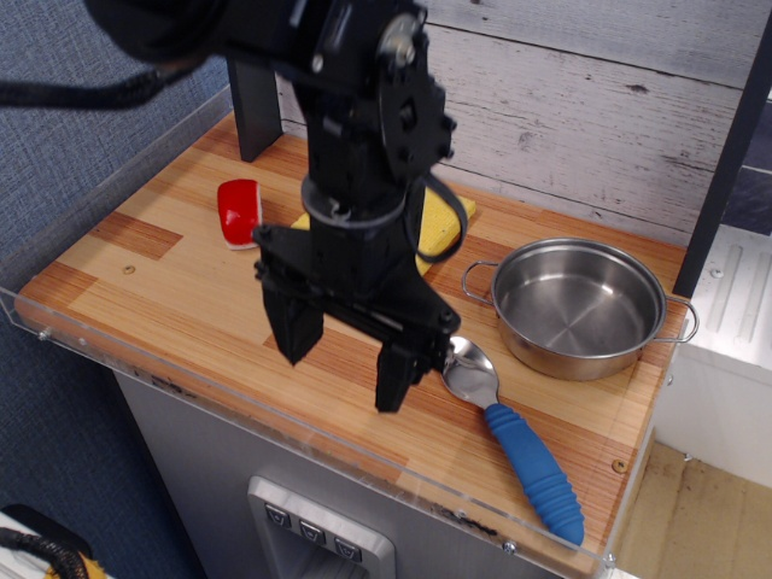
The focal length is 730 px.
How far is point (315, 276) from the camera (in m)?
0.309
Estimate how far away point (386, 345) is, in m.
0.308
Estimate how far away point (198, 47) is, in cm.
16.3
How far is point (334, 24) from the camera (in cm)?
19.8
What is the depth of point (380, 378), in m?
0.322
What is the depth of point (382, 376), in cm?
32.1
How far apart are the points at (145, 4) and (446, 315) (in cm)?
17.9
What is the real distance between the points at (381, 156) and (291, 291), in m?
0.096
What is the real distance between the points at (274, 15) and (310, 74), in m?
0.020
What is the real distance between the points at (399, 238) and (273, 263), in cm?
6.3
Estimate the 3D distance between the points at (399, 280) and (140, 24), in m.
0.169
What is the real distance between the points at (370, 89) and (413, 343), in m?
0.115
